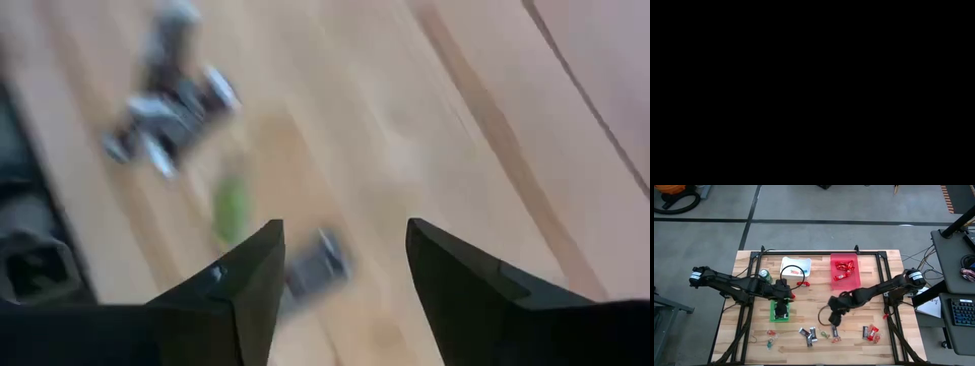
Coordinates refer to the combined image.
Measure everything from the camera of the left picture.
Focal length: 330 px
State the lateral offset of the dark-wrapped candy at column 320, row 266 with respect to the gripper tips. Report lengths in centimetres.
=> 1.2 centimetres to the left
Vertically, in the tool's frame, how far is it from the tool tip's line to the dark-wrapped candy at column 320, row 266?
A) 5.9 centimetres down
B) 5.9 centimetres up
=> A) 5.9 centimetres down
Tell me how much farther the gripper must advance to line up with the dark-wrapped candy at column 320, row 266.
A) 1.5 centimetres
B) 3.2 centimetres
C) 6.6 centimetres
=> C) 6.6 centimetres
